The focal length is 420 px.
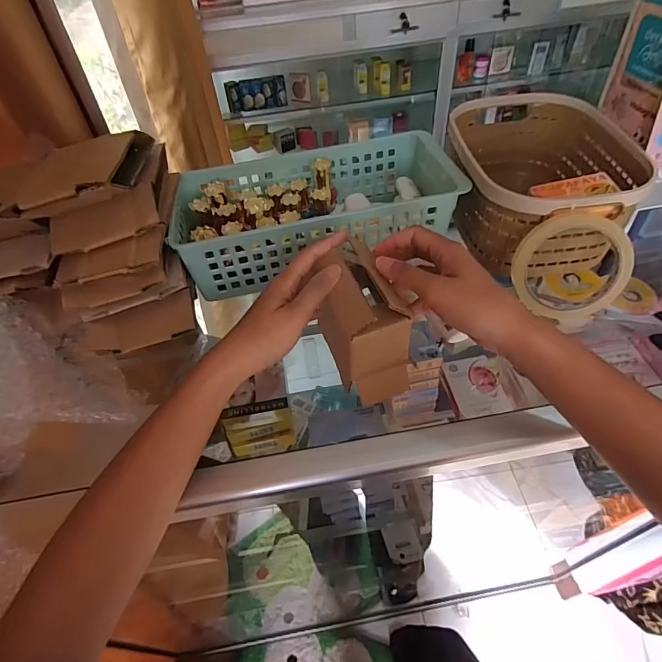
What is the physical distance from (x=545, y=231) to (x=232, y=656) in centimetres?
120.7

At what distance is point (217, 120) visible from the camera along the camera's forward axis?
129.1 centimetres

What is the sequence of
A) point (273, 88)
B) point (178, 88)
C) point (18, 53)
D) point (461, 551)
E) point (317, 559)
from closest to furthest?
point (18, 53) → point (178, 88) → point (317, 559) → point (461, 551) → point (273, 88)

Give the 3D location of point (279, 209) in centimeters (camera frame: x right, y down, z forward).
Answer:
(-5.7, -13.4, 46.0)

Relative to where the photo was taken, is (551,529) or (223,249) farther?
(551,529)

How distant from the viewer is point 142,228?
0.366 meters

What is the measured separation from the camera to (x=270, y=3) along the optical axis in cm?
152.9

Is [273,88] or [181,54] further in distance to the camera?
[273,88]

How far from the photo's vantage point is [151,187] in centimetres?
37.5

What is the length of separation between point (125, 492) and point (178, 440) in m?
0.044

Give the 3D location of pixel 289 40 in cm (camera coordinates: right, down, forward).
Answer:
(-16.1, -110.8, 158.6)

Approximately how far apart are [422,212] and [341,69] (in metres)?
1.497

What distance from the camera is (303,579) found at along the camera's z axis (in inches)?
45.05

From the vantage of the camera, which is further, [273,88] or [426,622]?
[273,88]

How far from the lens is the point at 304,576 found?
1.152 meters

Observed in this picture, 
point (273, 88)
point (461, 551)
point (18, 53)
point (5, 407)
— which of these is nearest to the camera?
point (5, 407)

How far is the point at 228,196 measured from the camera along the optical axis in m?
0.476

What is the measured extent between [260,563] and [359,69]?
5.824 feet

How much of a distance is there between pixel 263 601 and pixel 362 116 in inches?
69.46

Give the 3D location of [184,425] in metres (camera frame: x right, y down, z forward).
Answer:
(-0.103, 0.067, 0.292)

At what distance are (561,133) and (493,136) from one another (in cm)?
8.8

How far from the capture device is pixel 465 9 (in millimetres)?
1462

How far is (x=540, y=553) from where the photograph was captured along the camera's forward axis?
46.25 inches
